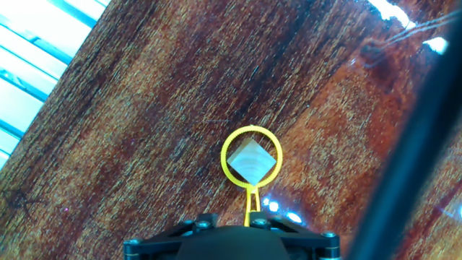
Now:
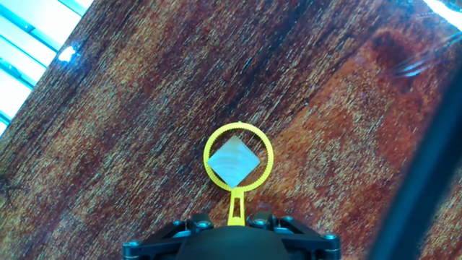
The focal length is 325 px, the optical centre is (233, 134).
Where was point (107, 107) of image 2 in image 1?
[124, 116]
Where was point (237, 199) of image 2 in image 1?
[253, 195]
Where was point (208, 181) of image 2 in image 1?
[225, 180]
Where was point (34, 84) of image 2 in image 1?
[44, 96]
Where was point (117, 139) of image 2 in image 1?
[136, 147]
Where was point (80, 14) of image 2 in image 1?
[90, 26]
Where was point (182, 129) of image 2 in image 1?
[198, 134]
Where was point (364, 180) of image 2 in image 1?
[358, 170]
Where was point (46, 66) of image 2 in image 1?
[57, 78]
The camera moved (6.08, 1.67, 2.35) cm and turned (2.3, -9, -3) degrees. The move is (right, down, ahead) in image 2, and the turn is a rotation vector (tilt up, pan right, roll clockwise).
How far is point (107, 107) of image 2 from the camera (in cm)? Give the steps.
Match in image 1: (124, 116)
Lens distortion: small
With the camera's turn undone = (124, 116) rotated by (-2.3, 9, 3) degrees = (179, 125)
Shift in x = 179 − 107 = 72 px
Pixels from centre = 179 − 233 = -54 px
Depth = (focal length × move right − pixels from centre × move ahead) / shift = (325 × 6.08 − (-54) × 2.35) / 72 = (1976 − (-126.9)) / 72 = 2102.9 / 72 = 29.2 cm
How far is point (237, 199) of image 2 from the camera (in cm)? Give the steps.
Match in image 1: (253, 195)
Lens distortion: small
With the camera's turn undone = (253, 195) rotated by (-2.3, 9, 3) degrees = (302, 212)
Shift in x = 302 − 237 = 65 px
Pixels from centre = 302 − 233 = 69 px
Depth = (focal length × move right − pixels from centre × move ahead) / shift = (325 × 6.08 − 69 × 2.35) / 65 = (1976 − 162.15) / 65 = 1813.85 / 65 = 27.9 cm
